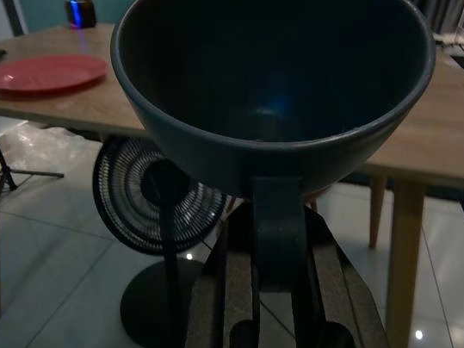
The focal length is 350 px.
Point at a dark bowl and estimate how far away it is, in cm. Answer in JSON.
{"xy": [273, 67], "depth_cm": 15.3}
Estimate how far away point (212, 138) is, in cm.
7.6
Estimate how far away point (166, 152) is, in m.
0.099
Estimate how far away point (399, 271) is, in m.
0.548
